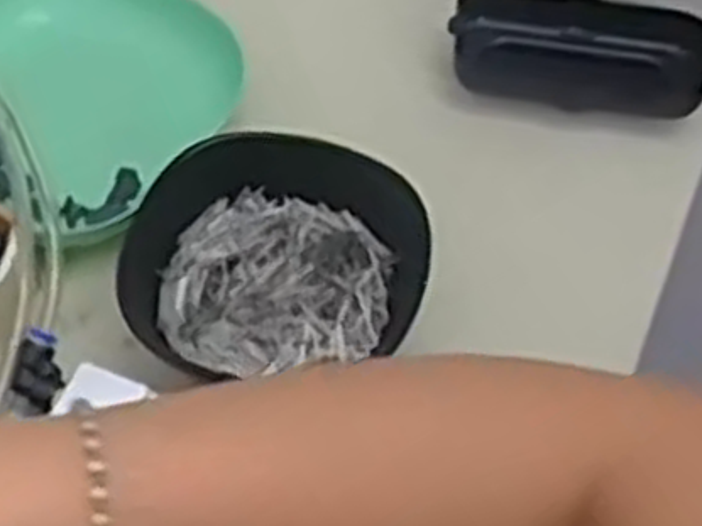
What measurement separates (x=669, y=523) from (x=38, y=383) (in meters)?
0.223

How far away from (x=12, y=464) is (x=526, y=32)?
32.7 centimetres

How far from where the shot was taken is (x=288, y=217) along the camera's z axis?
502mm

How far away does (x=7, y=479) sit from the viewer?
1.088ft

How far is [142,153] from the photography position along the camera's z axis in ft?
1.740

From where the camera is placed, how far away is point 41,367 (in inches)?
17.84

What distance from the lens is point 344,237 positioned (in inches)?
19.40

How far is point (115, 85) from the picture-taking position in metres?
0.535

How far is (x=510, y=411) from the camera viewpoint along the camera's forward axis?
1.216ft

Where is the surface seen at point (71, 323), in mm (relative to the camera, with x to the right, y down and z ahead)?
(-110, 24, 500)

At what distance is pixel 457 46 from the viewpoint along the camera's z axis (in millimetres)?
557

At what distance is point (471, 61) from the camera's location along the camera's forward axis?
1.858 feet

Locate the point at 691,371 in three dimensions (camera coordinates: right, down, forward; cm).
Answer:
(18.0, 5.8, 70.4)

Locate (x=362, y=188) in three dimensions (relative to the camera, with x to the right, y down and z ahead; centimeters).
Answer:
(0.4, -2.8, 49.3)

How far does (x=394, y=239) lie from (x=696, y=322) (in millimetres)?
255
